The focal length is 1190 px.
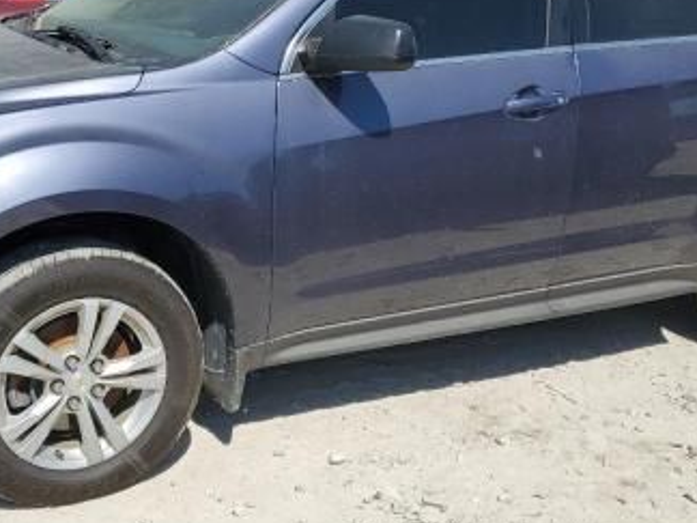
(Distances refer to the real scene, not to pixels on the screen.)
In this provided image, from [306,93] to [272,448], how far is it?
1.21 metres

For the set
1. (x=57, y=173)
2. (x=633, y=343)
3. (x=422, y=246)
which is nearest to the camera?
(x=57, y=173)

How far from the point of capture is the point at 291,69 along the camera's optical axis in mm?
3663

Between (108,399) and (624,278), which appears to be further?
(624,278)

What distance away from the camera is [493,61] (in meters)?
4.07

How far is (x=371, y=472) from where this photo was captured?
3921 millimetres

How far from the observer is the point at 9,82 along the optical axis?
3393mm

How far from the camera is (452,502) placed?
3777 mm

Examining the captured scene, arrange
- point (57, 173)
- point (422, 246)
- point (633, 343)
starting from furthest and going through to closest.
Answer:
point (633, 343) > point (422, 246) > point (57, 173)

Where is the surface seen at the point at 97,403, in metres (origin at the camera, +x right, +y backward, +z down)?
(-0.75, -3.51, 0.42)

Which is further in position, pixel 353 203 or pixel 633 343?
pixel 633 343

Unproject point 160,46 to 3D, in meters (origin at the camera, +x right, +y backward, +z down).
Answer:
(-0.60, -3.77, -0.69)

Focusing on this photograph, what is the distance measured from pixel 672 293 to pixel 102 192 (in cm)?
246

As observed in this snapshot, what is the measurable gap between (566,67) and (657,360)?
1.47m

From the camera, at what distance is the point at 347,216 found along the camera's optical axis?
148 inches

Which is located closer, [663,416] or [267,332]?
[267,332]

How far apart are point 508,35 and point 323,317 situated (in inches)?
46.5

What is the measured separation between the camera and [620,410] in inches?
179

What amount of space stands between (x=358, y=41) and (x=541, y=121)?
0.86 m

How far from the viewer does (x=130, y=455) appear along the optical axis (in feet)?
11.8

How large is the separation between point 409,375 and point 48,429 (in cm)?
167

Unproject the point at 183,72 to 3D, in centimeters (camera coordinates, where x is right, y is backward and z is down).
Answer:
(-49, -353, -57)

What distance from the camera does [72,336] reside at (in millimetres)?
3445
